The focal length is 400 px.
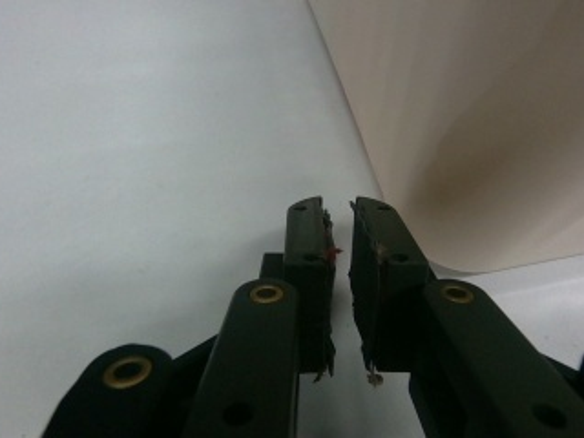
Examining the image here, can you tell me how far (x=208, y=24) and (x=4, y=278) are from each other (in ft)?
0.466

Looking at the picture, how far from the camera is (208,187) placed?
0.141 m

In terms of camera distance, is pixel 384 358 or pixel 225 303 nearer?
pixel 384 358

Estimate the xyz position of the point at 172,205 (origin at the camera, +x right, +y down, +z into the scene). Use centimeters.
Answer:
(-4.1, -0.5, 13.7)

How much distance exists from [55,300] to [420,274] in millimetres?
107

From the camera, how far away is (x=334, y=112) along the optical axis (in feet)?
0.520

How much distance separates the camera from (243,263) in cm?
12.5

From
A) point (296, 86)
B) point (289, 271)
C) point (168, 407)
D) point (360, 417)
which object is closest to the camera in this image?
point (168, 407)

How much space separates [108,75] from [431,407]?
177 mm

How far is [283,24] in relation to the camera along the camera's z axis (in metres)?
0.192

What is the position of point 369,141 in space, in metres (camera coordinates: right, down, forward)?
(0.026, -0.026, 0.134)

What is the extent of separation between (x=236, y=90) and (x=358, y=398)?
0.127 meters

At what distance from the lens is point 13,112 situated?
0.534ft

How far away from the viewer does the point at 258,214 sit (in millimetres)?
135

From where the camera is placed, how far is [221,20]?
19.5 centimetres

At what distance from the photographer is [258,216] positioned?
13.4 centimetres

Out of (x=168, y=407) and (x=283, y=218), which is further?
(x=283, y=218)
